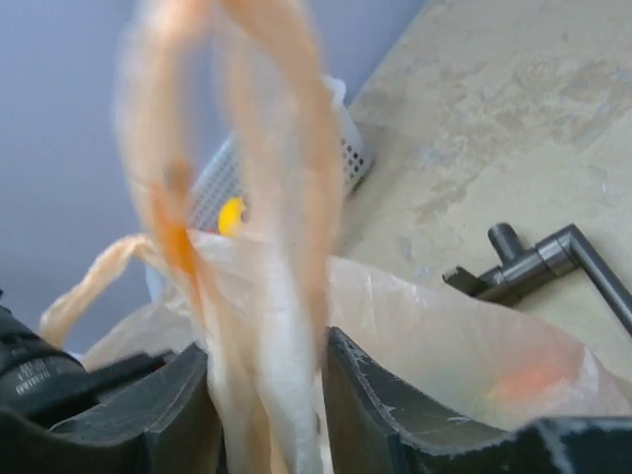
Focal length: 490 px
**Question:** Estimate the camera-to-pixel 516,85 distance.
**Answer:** 50.9 cm

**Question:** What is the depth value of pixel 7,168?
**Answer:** 64.2 cm

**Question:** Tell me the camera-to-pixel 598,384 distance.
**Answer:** 28.5 cm

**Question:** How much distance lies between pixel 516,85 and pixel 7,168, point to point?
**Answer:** 63.9 cm

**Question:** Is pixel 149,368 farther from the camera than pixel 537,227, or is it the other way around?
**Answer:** Pixel 537,227

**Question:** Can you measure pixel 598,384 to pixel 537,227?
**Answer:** 15.2 cm

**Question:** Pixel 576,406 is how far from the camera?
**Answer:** 27.6 cm

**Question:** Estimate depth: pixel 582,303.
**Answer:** 34.6 cm

